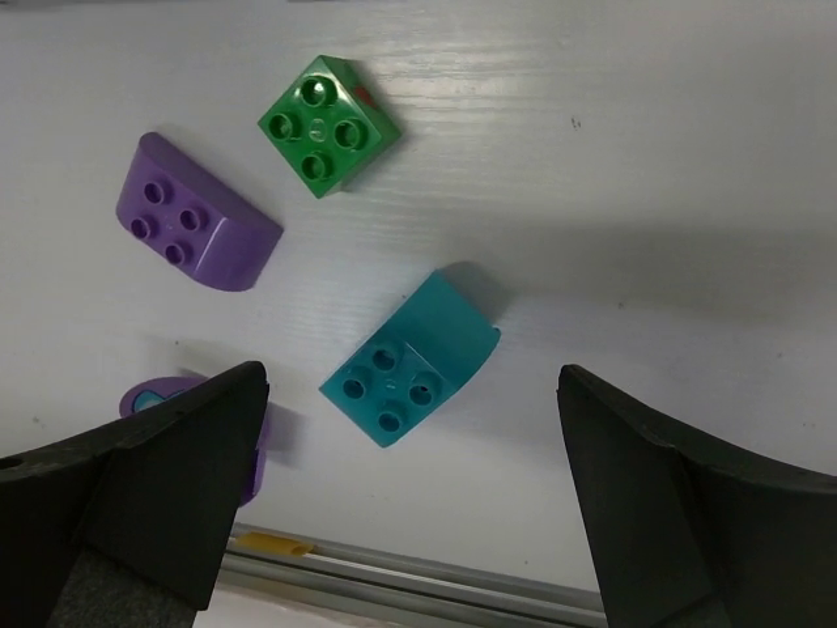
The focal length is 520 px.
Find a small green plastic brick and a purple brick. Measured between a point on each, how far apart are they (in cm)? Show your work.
Small green plastic brick: at (327, 124), depth ≈ 15.9 cm
Purple brick: at (175, 208), depth ≈ 18.3 cm
Difference across the image ≈ 6.3 cm
Depth difference = 18.3 − 15.9 = 2.4 cm
Distance = √(difference across the image² + depth difference²) = √(6.3² + 2.4²) = 6.7 cm
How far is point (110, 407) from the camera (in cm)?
25.8
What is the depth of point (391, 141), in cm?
17.0
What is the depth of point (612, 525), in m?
0.104
